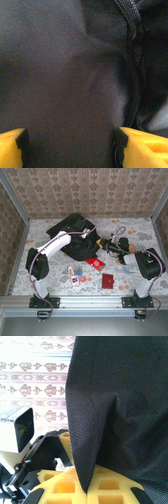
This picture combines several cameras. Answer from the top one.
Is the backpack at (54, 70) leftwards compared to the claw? yes
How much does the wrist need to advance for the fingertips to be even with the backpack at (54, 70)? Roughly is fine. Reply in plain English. About 3 cm, forward only.
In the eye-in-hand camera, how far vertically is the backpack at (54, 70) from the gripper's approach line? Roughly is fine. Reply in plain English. Around 3 cm up, I think.
